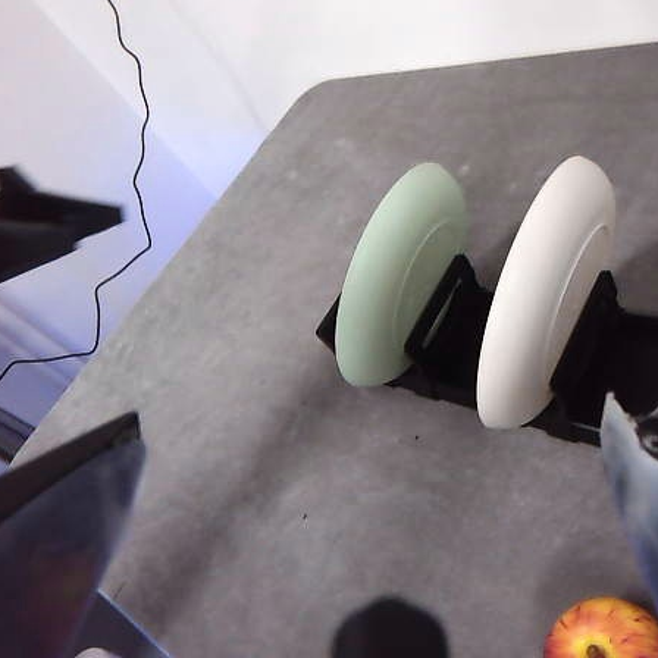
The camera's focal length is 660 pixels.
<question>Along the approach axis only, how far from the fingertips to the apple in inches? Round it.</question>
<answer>6</answer>
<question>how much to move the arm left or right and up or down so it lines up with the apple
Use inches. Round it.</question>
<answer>5 right, 9 down</answer>
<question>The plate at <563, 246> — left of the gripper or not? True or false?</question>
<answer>False.</answer>
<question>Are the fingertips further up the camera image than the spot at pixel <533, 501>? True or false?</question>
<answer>True.</answer>
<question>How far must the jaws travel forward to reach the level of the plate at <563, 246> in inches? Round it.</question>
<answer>10</answer>
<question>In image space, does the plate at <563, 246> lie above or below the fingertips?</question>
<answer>Above.</answer>
